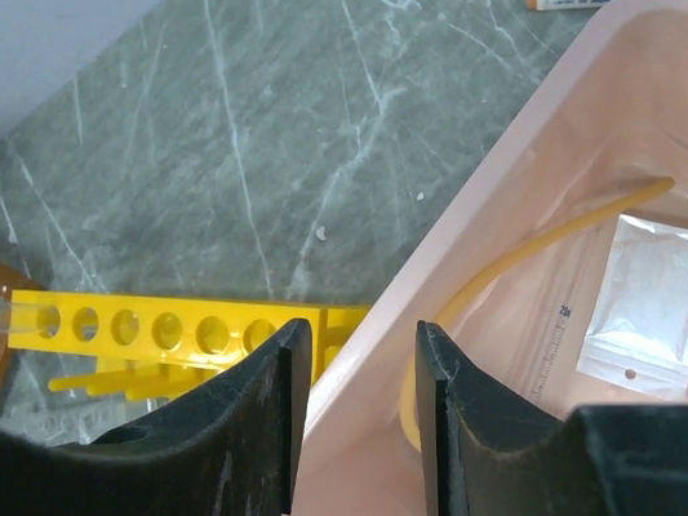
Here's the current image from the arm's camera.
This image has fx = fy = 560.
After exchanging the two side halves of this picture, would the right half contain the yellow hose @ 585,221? no
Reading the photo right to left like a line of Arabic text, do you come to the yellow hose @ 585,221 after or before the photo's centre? before
